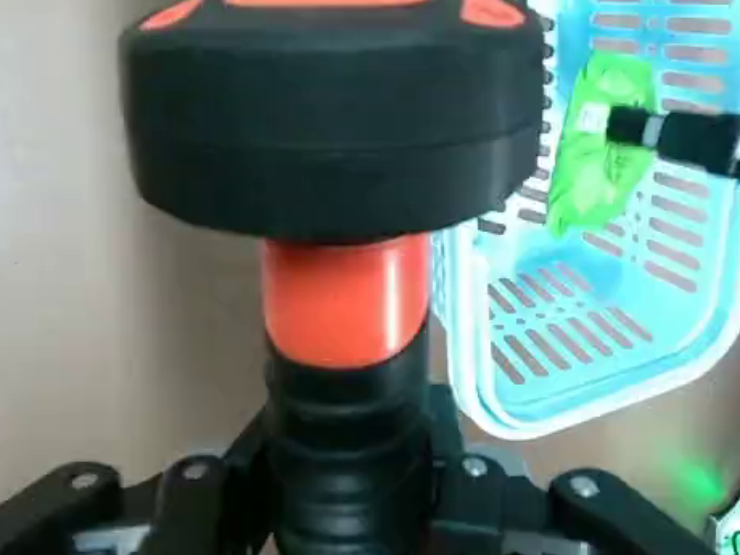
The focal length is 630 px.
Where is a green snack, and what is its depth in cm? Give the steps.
Position in the image: (596, 176)
Opposite edges: (560, 139), (652, 157)
Span in the image = sqrt((652 - 560)^2 + (157 - 139)^2) = 94 px
Physical span: about 6.1 cm
Depth = focal length * physical span / span in the image = 630 * 6.1 / 94 = 40.9 cm
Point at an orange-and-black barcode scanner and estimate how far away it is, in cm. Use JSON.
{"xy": [335, 103], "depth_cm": 7.7}
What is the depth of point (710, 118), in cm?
33.2
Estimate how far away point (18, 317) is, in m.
0.438
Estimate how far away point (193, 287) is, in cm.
47.9
